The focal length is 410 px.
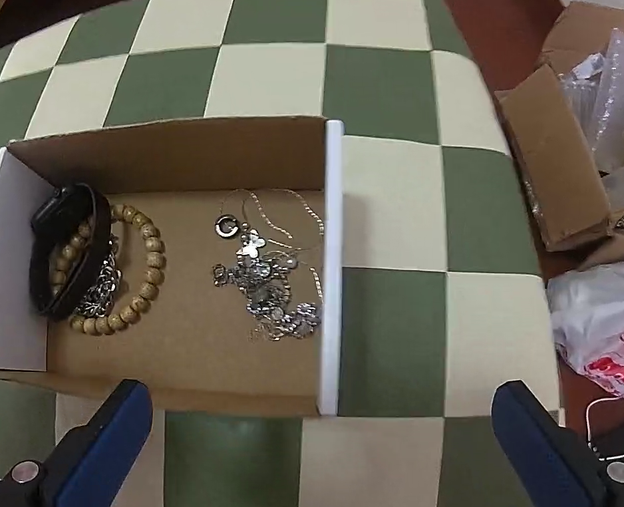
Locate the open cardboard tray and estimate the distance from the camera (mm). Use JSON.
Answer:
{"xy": [164, 153], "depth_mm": 194}

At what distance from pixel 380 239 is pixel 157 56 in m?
0.215

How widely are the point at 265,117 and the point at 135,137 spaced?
0.065 meters

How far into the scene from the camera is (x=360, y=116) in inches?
9.82

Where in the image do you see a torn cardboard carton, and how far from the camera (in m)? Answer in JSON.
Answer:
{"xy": [563, 167], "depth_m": 0.555}

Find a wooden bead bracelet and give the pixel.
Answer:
(140, 273)

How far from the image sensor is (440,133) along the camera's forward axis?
24.6 cm

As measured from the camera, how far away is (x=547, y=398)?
7.92 inches

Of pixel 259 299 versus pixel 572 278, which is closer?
pixel 259 299

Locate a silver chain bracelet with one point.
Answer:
(101, 291)

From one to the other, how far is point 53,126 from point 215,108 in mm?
133

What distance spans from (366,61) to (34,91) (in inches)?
10.71

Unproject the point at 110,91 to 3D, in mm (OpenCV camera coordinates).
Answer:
(-150, -121, 263)

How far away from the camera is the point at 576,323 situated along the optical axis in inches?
21.55

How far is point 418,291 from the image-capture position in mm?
220

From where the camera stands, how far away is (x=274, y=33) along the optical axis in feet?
0.889

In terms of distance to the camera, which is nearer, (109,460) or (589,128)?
(109,460)

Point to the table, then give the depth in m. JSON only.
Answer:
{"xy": [257, 33], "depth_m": 0.271}

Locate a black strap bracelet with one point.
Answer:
[58, 247]

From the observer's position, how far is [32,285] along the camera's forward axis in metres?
0.200

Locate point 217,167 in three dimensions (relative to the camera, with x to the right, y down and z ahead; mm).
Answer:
(-50, -45, 209)

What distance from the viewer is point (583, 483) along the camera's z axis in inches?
2.31

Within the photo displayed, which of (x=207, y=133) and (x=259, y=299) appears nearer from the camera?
(x=207, y=133)
